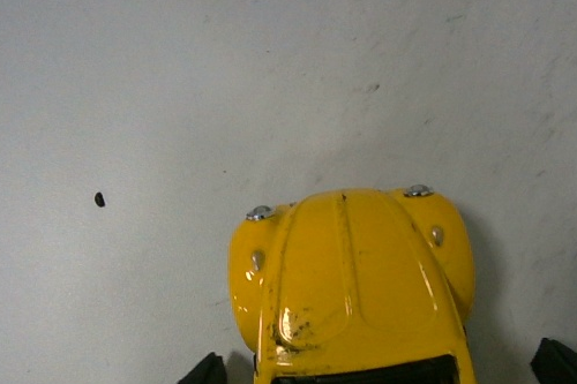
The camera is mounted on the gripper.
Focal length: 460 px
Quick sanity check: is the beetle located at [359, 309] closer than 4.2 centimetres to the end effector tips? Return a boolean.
true
